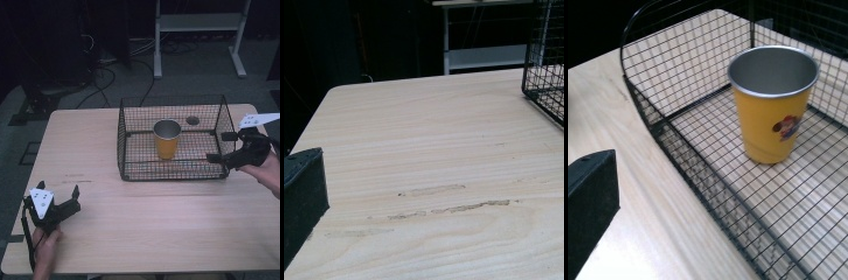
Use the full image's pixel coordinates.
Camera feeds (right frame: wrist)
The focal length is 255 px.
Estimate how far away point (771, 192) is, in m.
0.282
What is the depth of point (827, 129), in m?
0.336
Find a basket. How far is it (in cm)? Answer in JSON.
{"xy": [655, 124], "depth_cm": 37.2}
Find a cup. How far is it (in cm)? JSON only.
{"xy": [772, 111], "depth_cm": 23.0}
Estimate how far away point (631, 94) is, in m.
0.324
